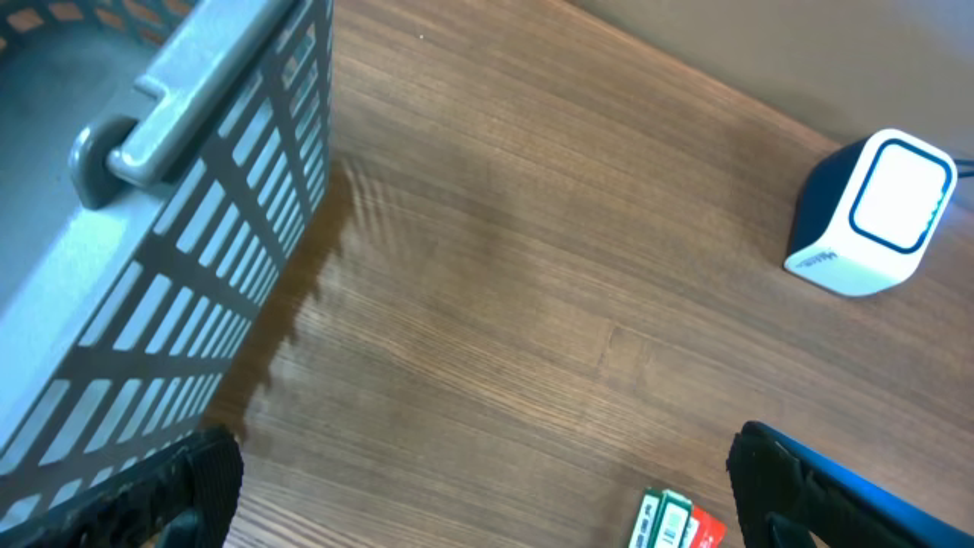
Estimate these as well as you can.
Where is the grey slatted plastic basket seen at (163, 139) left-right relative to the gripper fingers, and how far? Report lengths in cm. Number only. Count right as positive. -7.5
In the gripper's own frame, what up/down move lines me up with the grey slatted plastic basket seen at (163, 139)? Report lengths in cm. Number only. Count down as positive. -5.0
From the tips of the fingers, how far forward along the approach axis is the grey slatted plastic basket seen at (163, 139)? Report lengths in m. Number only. 0.047
